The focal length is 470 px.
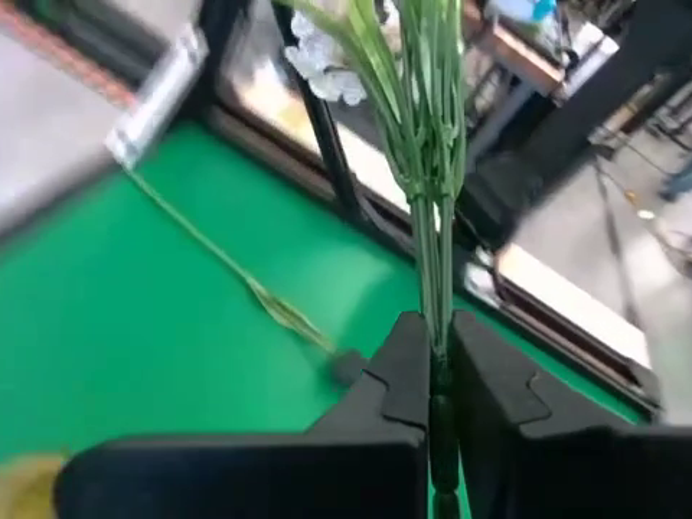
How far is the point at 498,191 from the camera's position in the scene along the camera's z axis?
500 mm

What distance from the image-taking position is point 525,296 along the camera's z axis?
2.140 feet

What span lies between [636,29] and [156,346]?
1.634ft

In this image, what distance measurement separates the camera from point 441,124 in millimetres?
102

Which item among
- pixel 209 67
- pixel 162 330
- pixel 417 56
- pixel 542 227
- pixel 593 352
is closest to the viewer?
pixel 417 56

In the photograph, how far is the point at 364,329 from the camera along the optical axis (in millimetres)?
494

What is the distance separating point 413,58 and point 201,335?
0.363 meters

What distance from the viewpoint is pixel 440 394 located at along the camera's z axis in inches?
3.63

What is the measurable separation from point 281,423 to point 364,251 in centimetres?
24.2

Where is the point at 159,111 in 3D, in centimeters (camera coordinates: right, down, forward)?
(-19.1, -15.2, 49.5)

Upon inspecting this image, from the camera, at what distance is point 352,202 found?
576 millimetres

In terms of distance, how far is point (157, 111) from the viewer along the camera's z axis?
0.493 m

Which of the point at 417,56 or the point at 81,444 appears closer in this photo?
the point at 417,56

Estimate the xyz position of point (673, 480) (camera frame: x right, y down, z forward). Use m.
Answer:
(0.024, 0.016, 0.032)

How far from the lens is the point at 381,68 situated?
0.339ft

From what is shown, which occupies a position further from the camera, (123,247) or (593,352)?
(593,352)

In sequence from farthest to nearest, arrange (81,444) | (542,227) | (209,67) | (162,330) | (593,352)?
1. (542,227)
2. (593,352)
3. (209,67)
4. (162,330)
5. (81,444)

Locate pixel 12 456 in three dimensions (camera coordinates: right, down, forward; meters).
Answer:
(-0.210, 0.124, 0.311)

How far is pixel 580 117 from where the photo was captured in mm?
438

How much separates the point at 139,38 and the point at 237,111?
144 mm

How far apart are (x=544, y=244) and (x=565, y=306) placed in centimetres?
218.5

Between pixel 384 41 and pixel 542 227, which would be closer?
pixel 384 41

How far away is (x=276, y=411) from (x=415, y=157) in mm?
340
